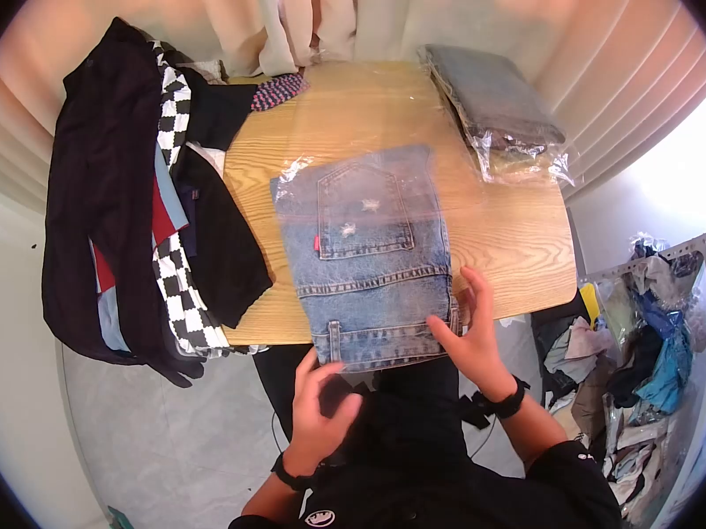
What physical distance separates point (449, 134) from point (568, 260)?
346mm

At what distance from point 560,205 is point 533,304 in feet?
0.768

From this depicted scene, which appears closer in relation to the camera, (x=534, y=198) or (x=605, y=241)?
(x=534, y=198)

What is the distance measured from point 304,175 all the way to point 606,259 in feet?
6.715

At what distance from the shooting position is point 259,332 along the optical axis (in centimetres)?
37.2

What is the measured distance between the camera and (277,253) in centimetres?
39.6

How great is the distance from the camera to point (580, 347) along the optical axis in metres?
0.834

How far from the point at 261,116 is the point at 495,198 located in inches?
18.72

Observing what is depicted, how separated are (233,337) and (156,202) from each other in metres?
0.255

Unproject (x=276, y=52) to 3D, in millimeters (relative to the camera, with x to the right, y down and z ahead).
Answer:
(-143, -387, 368)

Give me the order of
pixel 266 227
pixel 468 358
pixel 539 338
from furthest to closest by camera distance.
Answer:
pixel 539 338 > pixel 266 227 > pixel 468 358

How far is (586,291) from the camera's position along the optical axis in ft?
3.066

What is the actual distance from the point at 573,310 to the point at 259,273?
1228mm

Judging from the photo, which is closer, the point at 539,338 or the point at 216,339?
the point at 216,339

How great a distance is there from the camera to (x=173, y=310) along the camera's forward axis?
340 millimetres

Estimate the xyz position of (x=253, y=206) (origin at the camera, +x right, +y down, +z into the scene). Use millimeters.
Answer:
(-162, -93, 411)

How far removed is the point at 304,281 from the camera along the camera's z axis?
0.334 m

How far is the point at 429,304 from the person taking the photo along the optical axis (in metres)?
0.336

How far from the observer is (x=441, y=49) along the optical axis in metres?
0.409

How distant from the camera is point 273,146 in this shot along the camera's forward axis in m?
0.444

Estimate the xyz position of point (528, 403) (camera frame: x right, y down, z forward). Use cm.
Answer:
(24.0, 19.4, 27.9)

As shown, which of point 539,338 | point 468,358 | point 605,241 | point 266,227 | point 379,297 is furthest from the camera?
point 605,241

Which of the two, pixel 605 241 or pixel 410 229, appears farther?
pixel 605 241
